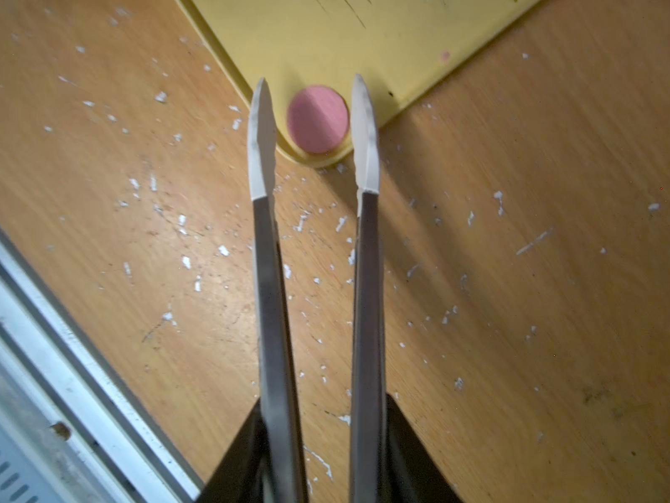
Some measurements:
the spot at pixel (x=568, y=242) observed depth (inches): 8.5
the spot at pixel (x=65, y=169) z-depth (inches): 7.6
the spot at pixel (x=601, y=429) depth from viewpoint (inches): 8.9
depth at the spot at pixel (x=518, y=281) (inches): 8.5
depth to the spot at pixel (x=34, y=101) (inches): 7.4
